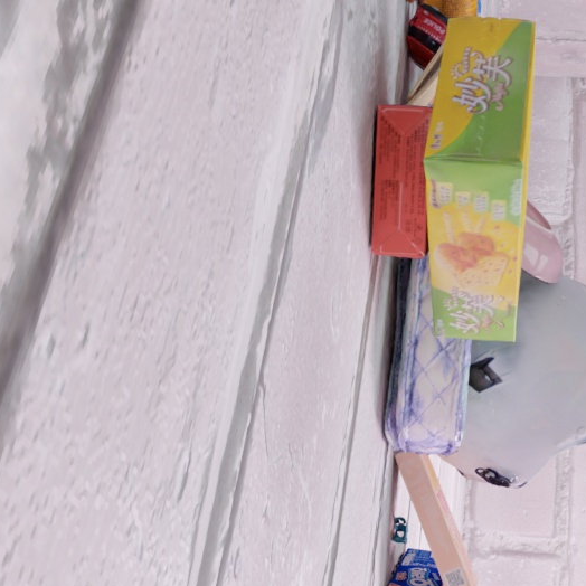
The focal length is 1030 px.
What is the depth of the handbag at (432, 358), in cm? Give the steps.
Endpoints: (426, 255), (408, 453)
Physical size ≈ 18.3 cm
Size in pixels = √((426 - 408)² + (453 - 255)²) = 199 px
Depth = focal length × physical size / size in pixels = 1030 × 18.3 / 199 = 94.7 cm
